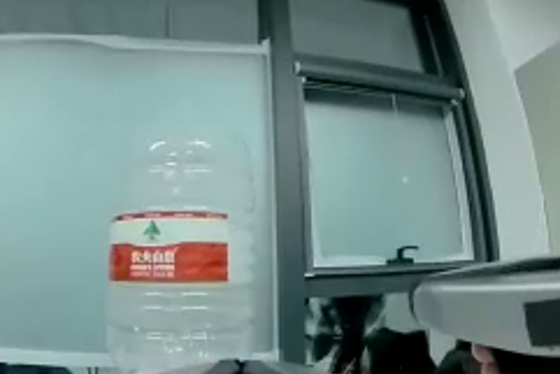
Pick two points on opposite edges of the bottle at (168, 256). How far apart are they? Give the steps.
Real span ≈ 20.8 cm
Endpoints: (110, 256), (252, 258)
Span in pixels = √((252 - 110)² + (258 - 256)²) = 142 px
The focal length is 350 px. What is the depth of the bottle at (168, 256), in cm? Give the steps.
Depth = focal length · real span / span in pixels = 350 · 20.8 / 142 = 51.3 cm
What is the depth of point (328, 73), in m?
1.290
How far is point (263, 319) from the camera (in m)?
1.143
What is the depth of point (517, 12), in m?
1.306
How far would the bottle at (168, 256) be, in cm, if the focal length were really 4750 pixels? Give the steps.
Depth = focal length · real span / span in pixels = 4750 · 20.8 / 142 = 695.8 cm
